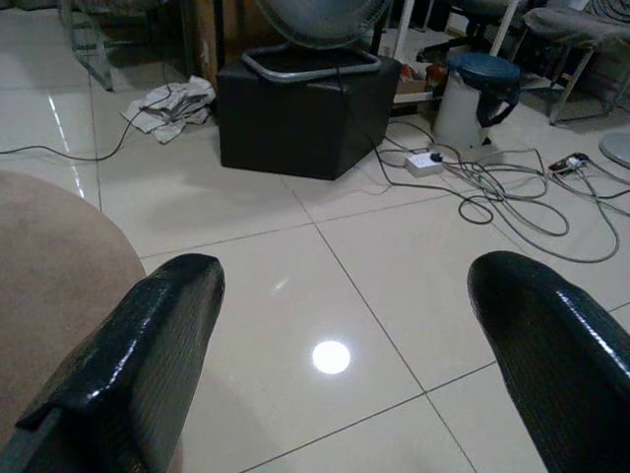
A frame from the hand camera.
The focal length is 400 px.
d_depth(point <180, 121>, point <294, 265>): 43 cm
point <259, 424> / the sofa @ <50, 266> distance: 47 cm
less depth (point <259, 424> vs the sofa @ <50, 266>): the sofa @ <50, 266>
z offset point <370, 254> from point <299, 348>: 23 cm
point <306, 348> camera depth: 87 cm
